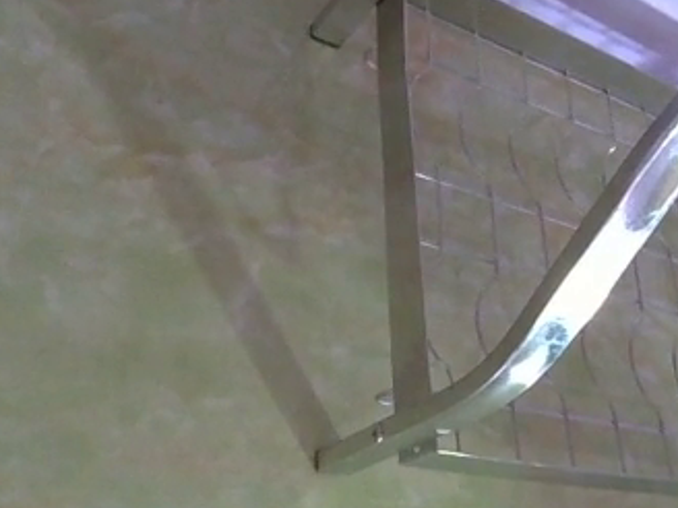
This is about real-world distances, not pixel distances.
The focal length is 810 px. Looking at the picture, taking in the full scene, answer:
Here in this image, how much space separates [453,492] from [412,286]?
0.396 feet

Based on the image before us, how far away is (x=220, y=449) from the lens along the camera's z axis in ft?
1.19

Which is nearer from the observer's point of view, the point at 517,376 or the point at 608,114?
the point at 517,376

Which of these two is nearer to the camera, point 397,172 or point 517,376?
point 517,376

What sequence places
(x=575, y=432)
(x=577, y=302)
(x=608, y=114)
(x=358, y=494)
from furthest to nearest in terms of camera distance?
(x=608, y=114) > (x=575, y=432) > (x=358, y=494) > (x=577, y=302)

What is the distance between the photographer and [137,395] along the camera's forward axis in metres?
0.35

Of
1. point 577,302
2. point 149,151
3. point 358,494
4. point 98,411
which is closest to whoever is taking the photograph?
point 577,302

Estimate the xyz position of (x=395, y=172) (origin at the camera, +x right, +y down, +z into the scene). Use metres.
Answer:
(0.029, -0.040, 0.407)

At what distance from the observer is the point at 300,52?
494 millimetres

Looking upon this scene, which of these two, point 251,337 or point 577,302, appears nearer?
point 577,302

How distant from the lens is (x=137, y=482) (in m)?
0.34

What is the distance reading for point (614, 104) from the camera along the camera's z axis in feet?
2.02

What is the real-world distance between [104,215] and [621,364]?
0.33m

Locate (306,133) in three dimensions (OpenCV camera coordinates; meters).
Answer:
(-0.017, -0.067, 0.470)

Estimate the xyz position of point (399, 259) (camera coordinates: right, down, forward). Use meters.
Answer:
(0.029, 0.003, 0.386)

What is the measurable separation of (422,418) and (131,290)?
14.9 centimetres

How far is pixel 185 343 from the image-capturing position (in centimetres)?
37.7

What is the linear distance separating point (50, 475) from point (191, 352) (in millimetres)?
83

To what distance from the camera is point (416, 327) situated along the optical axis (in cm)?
36.1

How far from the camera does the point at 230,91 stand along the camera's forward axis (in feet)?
1.49

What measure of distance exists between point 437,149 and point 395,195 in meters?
0.12

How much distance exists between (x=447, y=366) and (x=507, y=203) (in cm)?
13.5

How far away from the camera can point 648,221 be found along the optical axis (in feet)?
0.83
